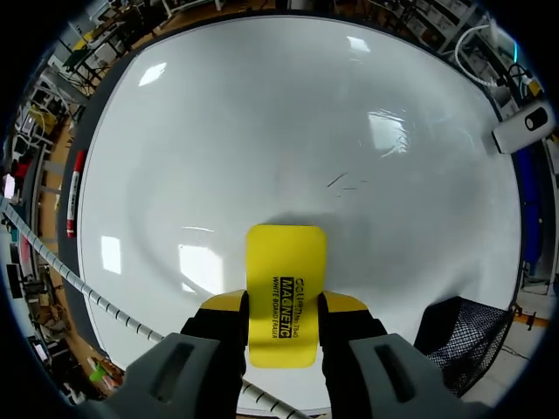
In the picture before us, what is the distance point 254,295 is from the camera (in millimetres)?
96

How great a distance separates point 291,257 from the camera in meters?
0.099

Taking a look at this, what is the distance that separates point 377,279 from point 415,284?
4.8cm

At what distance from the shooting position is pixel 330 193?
0.143m

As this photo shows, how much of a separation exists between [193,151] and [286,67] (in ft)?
0.448

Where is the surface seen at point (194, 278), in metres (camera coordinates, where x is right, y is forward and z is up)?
(-0.075, 0.135, -0.055)

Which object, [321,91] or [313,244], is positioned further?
[321,91]

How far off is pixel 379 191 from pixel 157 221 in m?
0.200

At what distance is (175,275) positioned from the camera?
0.135 metres

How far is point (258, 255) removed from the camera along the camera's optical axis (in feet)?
0.326

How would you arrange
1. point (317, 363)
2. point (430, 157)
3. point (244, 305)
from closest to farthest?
point (244, 305)
point (317, 363)
point (430, 157)

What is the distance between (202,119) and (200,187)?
7.1cm

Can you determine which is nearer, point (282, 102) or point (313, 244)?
point (313, 244)

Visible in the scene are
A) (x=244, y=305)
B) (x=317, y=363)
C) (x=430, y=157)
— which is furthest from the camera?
(x=430, y=157)

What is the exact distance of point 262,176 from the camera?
144 mm

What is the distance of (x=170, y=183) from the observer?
14.3 centimetres

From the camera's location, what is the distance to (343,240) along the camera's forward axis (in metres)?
0.139

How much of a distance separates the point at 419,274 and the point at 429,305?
0.045 meters

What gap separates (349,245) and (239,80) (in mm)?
196

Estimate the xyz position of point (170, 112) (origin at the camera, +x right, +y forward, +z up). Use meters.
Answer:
(-0.125, 0.152, 0.112)

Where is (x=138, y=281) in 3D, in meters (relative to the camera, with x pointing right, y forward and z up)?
(-0.147, 0.133, -0.069)

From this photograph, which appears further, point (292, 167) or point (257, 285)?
point (292, 167)

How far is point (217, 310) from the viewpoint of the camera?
7.4 cm
